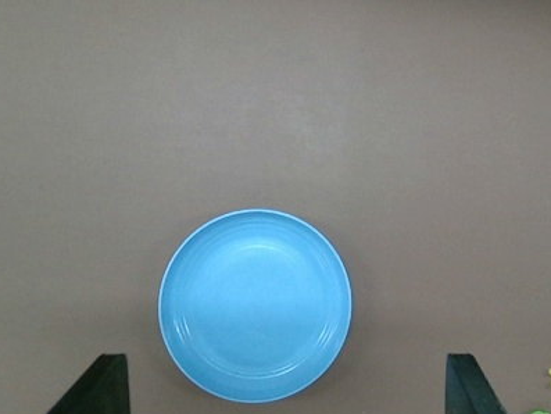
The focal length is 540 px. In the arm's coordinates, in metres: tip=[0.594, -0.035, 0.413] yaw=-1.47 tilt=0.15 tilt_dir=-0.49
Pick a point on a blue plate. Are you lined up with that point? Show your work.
Blue plate: at (254, 300)
Where the gripper would land: (281, 236)
Gap right in the image: about -0.029 m
Gap up in the image: about -0.068 m
Image right, in the arm's axes = (cos(yaw), sin(yaw)) = (cos(-1.47), sin(-1.47)) = (0.101, -0.995)
Image up, in the arm's axes = (-sin(yaw), cos(yaw)) = (0.995, 0.101)
Move = gap right * image right + gap up * image up = -0.029 * (0.101, -0.995) + (-0.068) * (0.995, 0.101) = (-0.071, 0.022) m
Target = tip + move = (0.594, -0.035) + (-0.071, 0.022) = (0.523, -0.013) m
Distance to move = sqrt((-0.071)^2 + 0.022^2) = 0.074 m
Lined up (within 0.02 m)? 0.074 >= 0.02, so no
